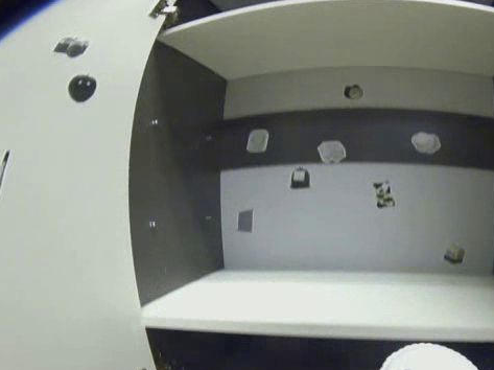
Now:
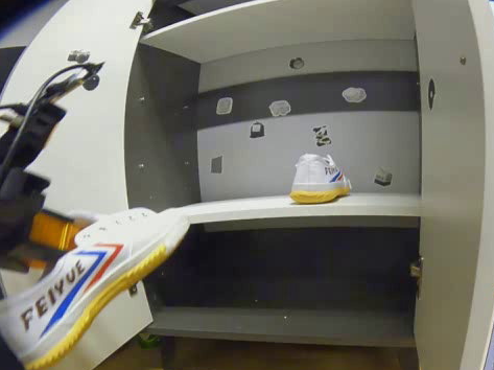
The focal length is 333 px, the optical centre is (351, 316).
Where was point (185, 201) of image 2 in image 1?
[205, 269]
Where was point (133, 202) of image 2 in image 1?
[142, 279]
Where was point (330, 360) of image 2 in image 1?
out of view
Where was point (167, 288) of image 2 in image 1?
out of view
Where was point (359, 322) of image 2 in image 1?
out of view
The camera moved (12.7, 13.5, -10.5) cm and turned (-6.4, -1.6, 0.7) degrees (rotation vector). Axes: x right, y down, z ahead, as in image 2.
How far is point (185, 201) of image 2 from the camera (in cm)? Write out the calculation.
In image 1: (205, 269)
Lens distortion: too large to triangulate
Estimated depth ≈ 61.0 cm
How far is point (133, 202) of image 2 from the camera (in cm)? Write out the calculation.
In image 1: (142, 279)
Lens distortion: too large to triangulate
Estimated depth ≈ 44.3 cm
